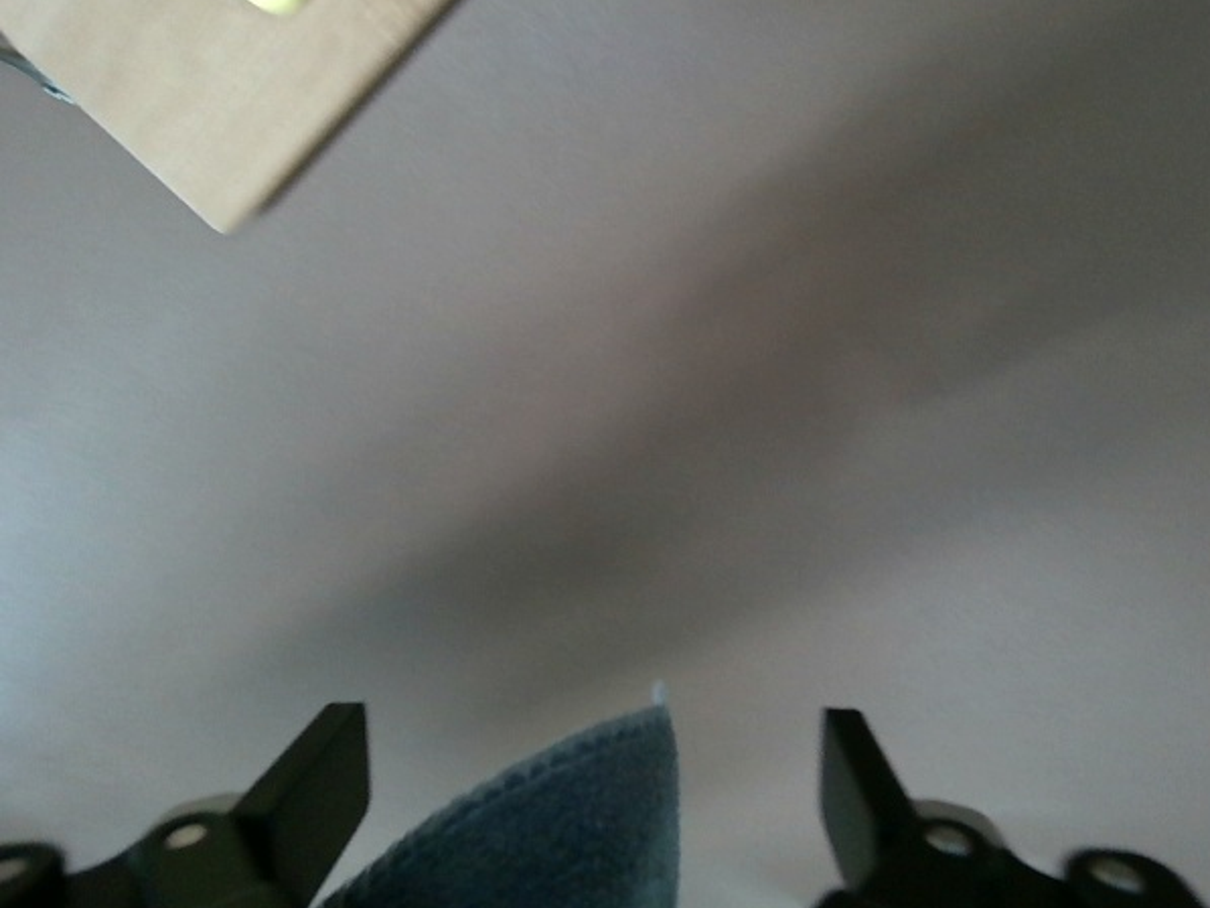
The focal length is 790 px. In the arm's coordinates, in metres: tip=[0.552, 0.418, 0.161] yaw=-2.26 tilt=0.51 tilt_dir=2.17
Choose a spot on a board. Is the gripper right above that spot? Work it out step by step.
Board: at (223, 49)
Spot straight below the gripper: (685, 362)
Gap right in the picture ≈ -0.143 m
Gap up in the picture ≈ 0.105 m
Picture right, in the arm's axes = (cos(yaw), sin(yaw)) = (cos(-2.26), sin(-2.26)) = (-0.636, -0.772)
Picture up, in the arm's axes = (-sin(yaw), cos(yaw)) = (0.772, -0.636)
Move = gap right · picture right + gap up · picture up = -0.143 · (-0.636, -0.772) + 0.105 · (0.772, -0.636) = (0.172, 0.044) m
Goal = tip + move = (0.552, 0.418) + (0.172, 0.044) = (0.724, 0.462) m
Distance to move = √(0.172² + 0.044²) = 0.178 m
Lined up (within 0.02 m)? 0.178 ≥ 0.02, so no
